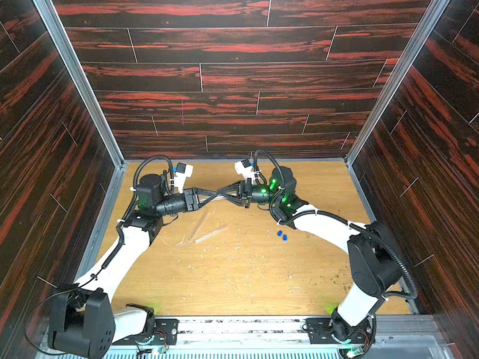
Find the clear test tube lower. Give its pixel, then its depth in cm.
(223, 228), 97.8 cm
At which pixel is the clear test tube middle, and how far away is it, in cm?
(204, 216), 101.0 cm
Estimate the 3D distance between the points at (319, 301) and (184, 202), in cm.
57.1
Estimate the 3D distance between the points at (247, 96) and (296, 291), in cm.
74.5
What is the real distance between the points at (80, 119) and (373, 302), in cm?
110.9
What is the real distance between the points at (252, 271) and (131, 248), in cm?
49.9
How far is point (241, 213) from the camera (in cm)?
102.5
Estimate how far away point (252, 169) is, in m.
0.762
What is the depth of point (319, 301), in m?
0.811
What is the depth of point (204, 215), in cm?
101.1
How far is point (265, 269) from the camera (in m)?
0.878
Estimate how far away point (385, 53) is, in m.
0.850
